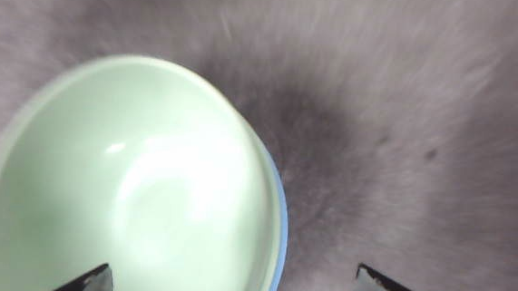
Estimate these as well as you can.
Operator: Looking at the image, does the green bowl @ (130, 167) sit to the right of the end effector? Write 1 for yes and 0 for no.
Robot: 0
Operator: What distance along the pointing axis separates the jaws from the green bowl? Tell me briefly.
Robot: 11.0 cm from the fingertips.
